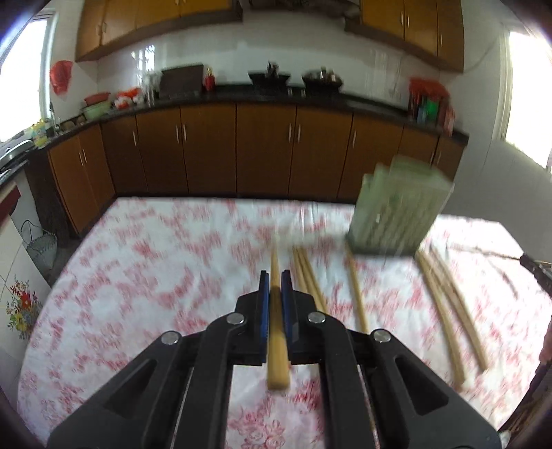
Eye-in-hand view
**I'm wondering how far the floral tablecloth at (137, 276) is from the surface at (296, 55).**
6.3 ft or so.

